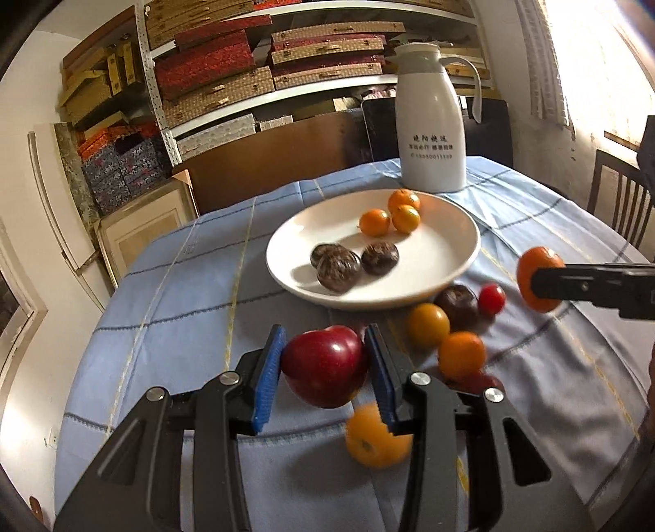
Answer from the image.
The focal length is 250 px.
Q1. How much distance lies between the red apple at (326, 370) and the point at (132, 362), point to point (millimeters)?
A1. 285 millimeters

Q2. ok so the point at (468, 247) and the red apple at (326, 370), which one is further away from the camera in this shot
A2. the point at (468, 247)

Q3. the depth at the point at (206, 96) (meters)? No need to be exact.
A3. 0.84 meters

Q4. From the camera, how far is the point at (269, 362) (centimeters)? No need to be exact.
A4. 9 centimeters

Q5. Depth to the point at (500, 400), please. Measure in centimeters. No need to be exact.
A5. 6 centimeters

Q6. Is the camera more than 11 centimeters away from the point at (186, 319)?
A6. yes

